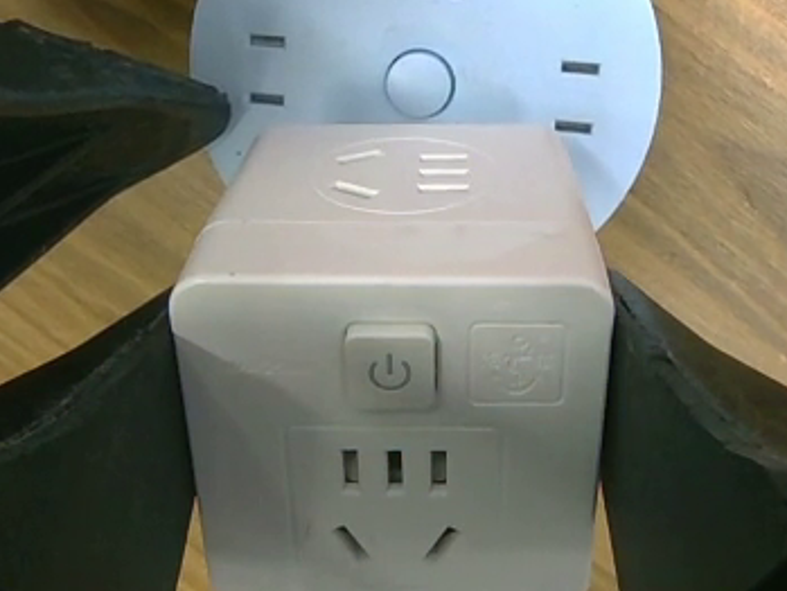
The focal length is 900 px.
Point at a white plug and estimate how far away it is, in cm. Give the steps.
Location: (391, 312)
Opposite edges: (181, 366), (607, 366)
Apparent span = 607 - 181 = 426 px
True span ~ 5.7 cm
Depth = focal length * true span / apparent span = 900 * 5.7 / 426 = 12.0 cm
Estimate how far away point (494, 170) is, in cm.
14.7
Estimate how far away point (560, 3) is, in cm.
18.1
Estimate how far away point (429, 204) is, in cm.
13.5
